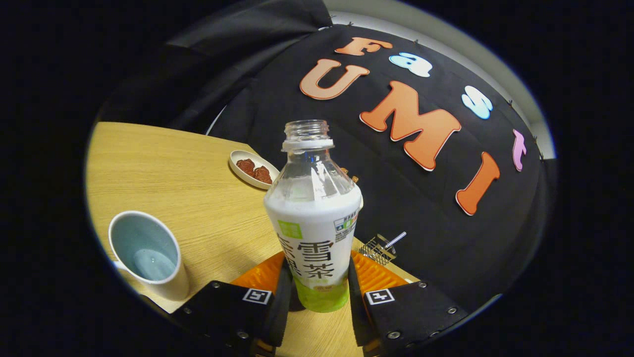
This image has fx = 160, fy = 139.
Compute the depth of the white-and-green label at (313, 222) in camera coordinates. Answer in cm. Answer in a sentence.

Along the camera's viewing axis, the white-and-green label at (313, 222) is 7.3 centimeters out.

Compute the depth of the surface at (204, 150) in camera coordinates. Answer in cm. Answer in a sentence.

Along the camera's viewing axis, the surface at (204, 150) is 36.5 centimeters out.

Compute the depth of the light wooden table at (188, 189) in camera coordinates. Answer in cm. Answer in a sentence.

Along the camera's viewing axis, the light wooden table at (188, 189) is 23.3 centimeters out.

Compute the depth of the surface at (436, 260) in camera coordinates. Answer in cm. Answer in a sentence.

Along the camera's viewing axis, the surface at (436, 260) is 45.9 centimeters out.

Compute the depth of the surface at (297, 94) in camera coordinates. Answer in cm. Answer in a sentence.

Along the camera's viewing axis, the surface at (297, 94) is 64.9 centimeters out.

